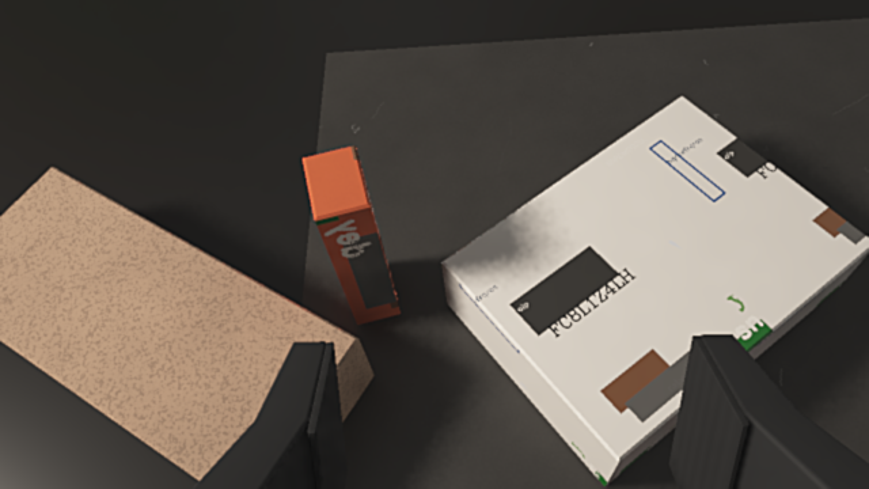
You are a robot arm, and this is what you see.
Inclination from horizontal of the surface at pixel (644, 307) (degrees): 0
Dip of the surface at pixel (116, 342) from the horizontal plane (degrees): 0
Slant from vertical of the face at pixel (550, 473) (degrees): 90
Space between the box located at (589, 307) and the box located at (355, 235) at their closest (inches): 0.7
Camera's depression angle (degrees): 59
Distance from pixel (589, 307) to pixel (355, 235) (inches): 3.1
